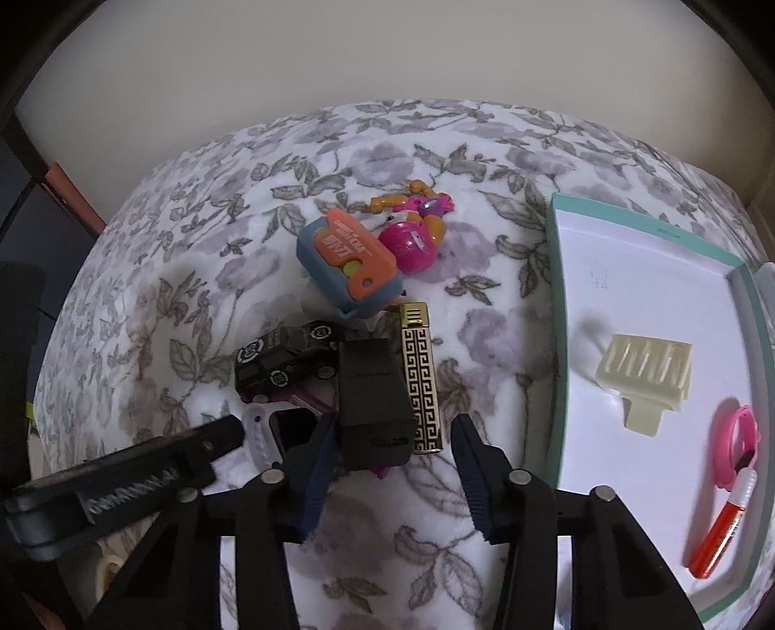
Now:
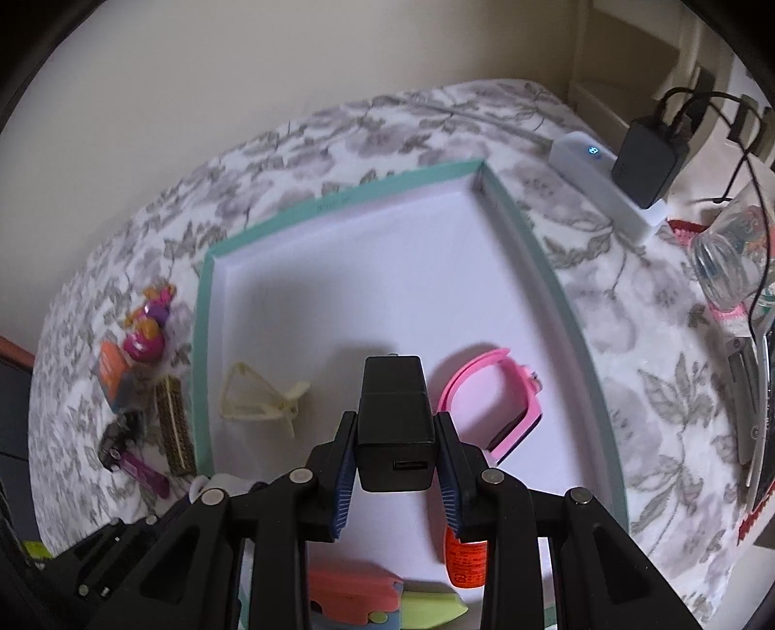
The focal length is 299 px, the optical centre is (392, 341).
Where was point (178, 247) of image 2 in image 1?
[451, 162]
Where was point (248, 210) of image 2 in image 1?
[553, 176]
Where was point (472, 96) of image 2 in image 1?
[703, 184]
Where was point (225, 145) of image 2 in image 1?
[478, 96]
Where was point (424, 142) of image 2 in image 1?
[692, 213]
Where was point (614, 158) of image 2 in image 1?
out of view
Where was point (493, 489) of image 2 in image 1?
on the gripper
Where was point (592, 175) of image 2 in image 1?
out of view
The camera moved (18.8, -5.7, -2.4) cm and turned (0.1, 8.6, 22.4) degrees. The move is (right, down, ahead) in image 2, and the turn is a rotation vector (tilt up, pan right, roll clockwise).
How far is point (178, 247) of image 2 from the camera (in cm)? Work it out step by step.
Match in image 1: (451, 162)
Lens distortion: too large to triangulate
Depth by eye ≈ 25.9 cm
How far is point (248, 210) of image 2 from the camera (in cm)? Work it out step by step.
Match in image 1: (553, 176)
Lens distortion: too large to triangulate
Depth by eye ≈ 25.0 cm
